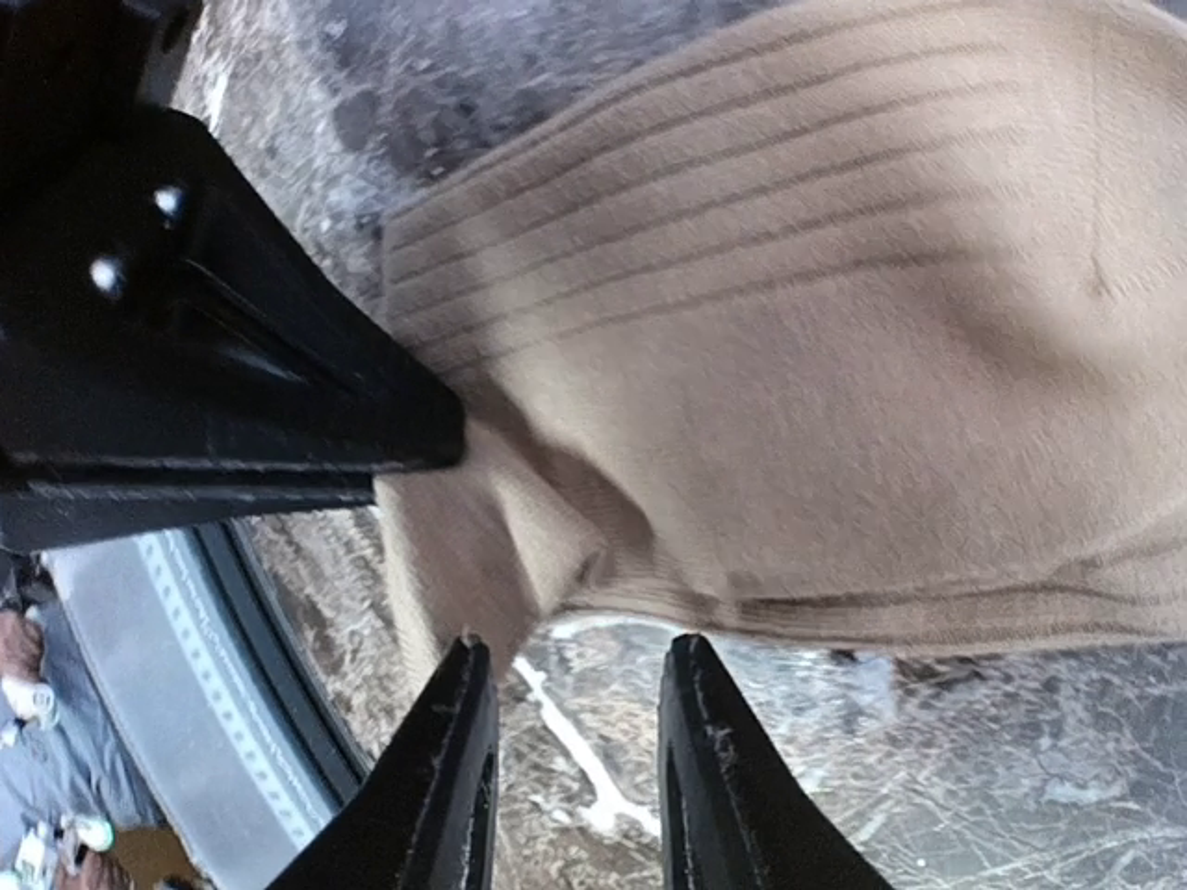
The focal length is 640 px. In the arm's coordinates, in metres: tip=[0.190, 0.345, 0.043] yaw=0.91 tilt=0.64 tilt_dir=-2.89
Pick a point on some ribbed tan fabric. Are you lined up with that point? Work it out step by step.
Ribbed tan fabric: pixel (805, 325)
Where the gripper would land, going straight down: (661, 600)
Error right in the image ≈ 0.019 m
Error up in the image ≈ 0.045 m
Image right, in the arm's axes = (cos(yaw), sin(yaw)) = (cos(0.91), sin(0.91)) = (0.614, 0.790)
Image up, in the arm's axes = (-sin(yaw), cos(yaw)) = (-0.790, 0.614)
Move = error right · image right + error up · image up = 0.019 · (0.614, 0.790) + 0.045 · (-0.790, 0.614) = (-0.024, 0.043) m
New position = tip + move = (0.190, 0.345) + (-0.024, 0.043) = (0.166, 0.388) m
Distance to move = √((-0.024)² + 0.043²) = 0.049 m
Lined up (within 0.02 m)? 0.049 ≥ 0.02, so no
